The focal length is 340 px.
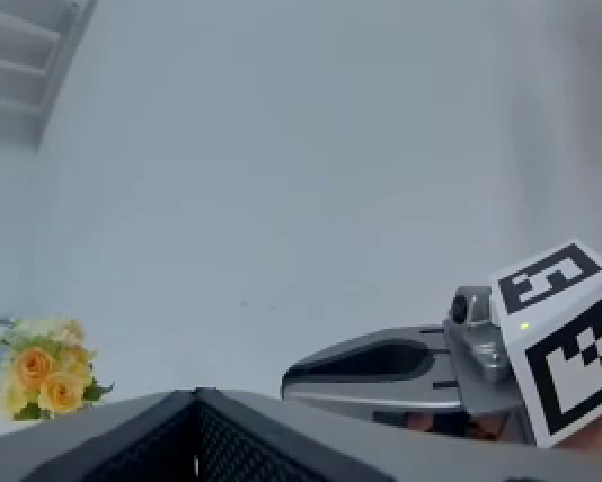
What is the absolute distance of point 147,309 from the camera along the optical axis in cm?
63.9

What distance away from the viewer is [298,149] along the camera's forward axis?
46.9cm

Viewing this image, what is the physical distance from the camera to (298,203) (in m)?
0.472

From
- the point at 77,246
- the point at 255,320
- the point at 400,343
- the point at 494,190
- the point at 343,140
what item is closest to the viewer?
the point at 400,343

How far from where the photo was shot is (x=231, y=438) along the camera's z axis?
0.085 metres

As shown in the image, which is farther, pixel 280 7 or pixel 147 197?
pixel 147 197

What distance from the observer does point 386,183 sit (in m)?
0.415

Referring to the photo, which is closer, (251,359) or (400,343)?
(400,343)

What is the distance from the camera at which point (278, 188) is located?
0.487 metres

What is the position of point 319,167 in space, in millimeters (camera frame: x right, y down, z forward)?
(26, -96, 456)

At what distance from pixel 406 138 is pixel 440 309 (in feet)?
0.635

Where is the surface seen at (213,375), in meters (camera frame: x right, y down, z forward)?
(-0.139, 0.232, 0.553)

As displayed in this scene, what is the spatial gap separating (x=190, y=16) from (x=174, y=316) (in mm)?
591

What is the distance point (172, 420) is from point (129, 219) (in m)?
0.671

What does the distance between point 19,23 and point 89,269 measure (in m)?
0.908

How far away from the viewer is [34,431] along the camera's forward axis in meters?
0.062

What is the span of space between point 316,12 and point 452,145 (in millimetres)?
266

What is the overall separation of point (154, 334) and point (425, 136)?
1.907ft

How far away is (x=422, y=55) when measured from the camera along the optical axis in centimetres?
38.5

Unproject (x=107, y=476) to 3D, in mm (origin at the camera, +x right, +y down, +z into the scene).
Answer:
(-38, 54, 59)

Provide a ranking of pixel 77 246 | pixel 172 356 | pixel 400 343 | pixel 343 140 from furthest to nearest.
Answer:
pixel 77 246 → pixel 172 356 → pixel 343 140 → pixel 400 343

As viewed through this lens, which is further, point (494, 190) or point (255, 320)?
point (255, 320)

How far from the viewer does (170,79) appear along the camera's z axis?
1.943 feet
